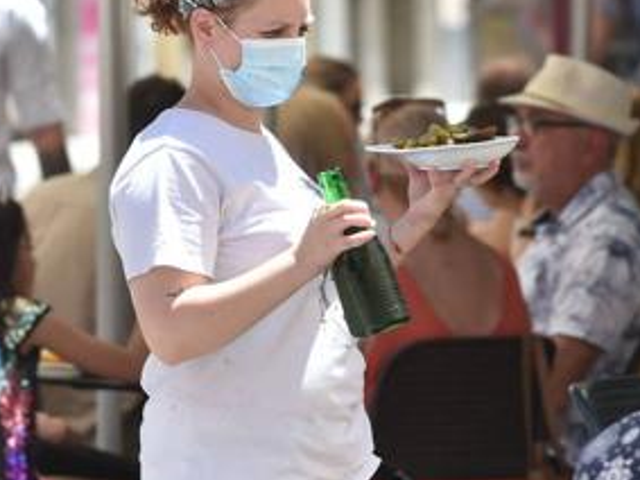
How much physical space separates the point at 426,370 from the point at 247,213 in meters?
4.28

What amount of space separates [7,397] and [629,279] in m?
2.33

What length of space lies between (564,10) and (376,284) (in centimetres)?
2634

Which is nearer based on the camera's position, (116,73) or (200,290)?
(200,290)

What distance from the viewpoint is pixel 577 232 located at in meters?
15.4

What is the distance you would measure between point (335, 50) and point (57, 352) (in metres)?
60.1

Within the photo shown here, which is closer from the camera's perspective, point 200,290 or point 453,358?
point 200,290

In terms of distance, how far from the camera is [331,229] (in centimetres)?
880

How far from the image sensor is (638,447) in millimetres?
8873

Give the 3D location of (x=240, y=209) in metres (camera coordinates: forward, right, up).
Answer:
(9.15, -0.11, 0.04)

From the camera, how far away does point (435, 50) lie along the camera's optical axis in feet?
260

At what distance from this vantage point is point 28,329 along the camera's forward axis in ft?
43.7

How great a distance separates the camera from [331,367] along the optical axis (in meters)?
9.28

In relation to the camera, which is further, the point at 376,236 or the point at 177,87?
the point at 177,87

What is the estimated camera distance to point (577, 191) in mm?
15767

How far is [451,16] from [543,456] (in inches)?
2548

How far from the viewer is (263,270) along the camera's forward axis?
8.87m

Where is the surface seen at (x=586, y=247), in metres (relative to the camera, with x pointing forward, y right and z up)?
(15.26, 0.62, -0.02)

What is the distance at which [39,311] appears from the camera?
43.9ft

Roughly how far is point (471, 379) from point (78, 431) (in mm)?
1972

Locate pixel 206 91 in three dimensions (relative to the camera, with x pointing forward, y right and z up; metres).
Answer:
(9.31, -0.16, 0.21)
